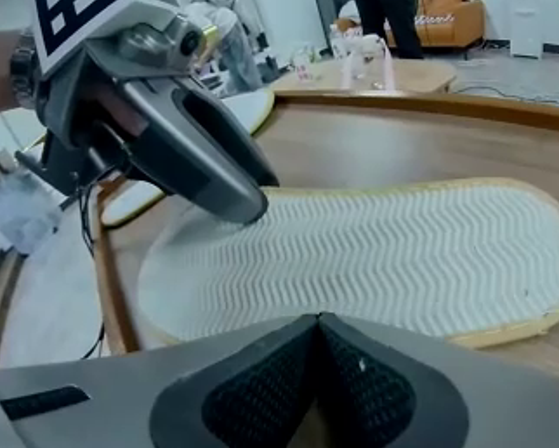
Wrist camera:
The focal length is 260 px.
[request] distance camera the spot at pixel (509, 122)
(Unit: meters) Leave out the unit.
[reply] 0.139
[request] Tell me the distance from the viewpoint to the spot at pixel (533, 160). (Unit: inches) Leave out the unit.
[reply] 4.5
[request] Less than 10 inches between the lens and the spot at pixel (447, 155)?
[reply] yes
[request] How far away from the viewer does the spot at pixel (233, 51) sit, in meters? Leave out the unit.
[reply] 1.915
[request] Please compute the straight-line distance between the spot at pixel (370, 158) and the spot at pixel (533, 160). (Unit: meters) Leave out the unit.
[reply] 0.114
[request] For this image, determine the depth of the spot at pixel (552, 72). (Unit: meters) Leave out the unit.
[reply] 1.163
